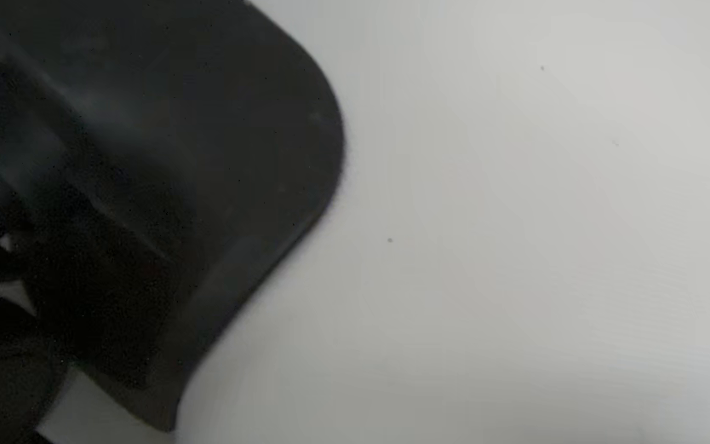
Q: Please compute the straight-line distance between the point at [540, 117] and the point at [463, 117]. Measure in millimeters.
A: 17
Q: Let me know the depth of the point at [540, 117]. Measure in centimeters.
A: 11
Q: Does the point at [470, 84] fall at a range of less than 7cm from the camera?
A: No.
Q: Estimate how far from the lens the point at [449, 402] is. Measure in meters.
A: 0.08
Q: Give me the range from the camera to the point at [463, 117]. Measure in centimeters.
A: 10
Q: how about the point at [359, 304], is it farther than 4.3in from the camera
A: No.
